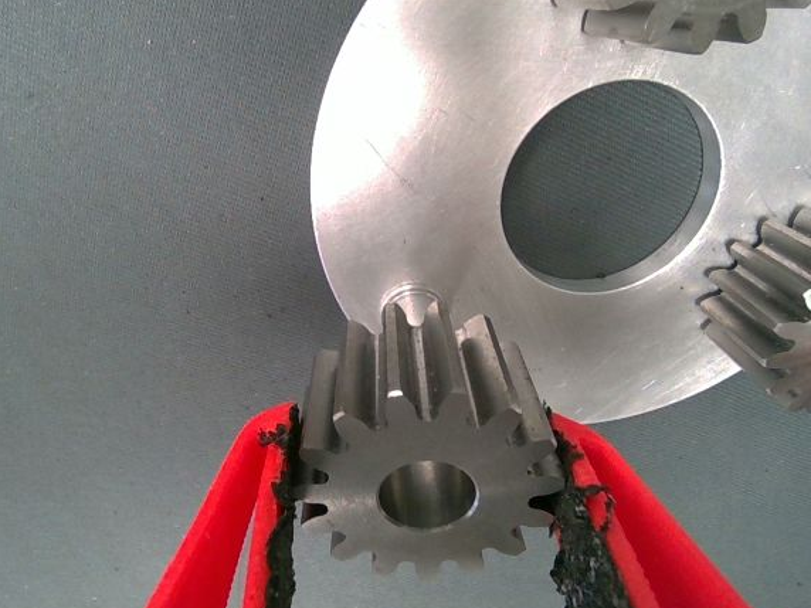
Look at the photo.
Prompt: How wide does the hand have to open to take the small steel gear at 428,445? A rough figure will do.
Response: Roughly 4 centimeters.

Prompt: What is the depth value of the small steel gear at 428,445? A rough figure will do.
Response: Roughly 8 centimeters.

